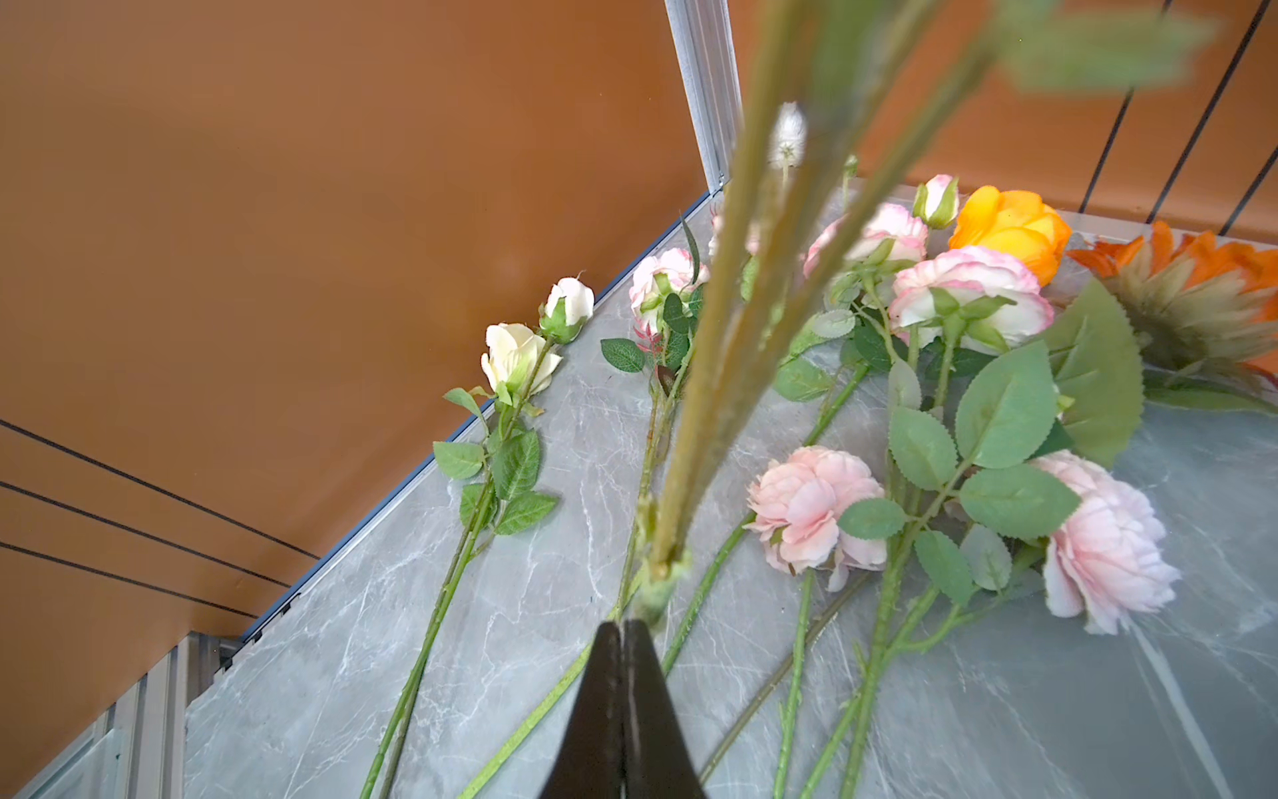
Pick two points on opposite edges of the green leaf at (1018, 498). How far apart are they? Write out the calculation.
Physical span ~ 3.0 cm
Edges: (999, 534), (1035, 468)
Apparent span = sqrt((1035 - 999)**2 + (534 - 468)**2) = 75 px
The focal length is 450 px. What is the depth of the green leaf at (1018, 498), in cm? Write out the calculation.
Distance from the camera = focal length * physical span / apparent span = 450 * 3.0 / 75 = 18.0 cm
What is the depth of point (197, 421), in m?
0.349
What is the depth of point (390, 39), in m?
0.324
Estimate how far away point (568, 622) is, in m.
0.289
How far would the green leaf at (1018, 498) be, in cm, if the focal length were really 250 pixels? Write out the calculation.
Distance from the camera = focal length * physical span / apparent span = 250 * 3.0 / 75 = 10.0 cm
